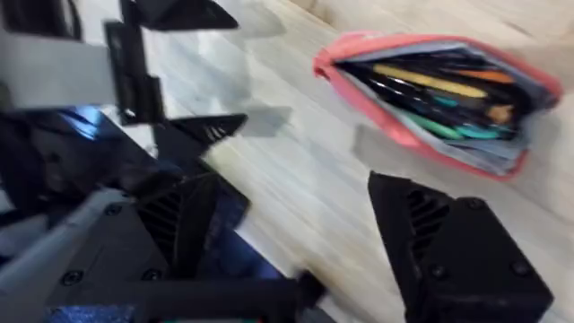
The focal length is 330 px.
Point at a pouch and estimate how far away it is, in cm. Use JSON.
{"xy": [491, 157], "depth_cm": 30.3}
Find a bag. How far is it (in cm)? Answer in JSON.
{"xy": [453, 97], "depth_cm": 33.6}
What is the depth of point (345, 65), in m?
0.34
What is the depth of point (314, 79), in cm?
43.4
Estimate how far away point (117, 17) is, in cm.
57.8
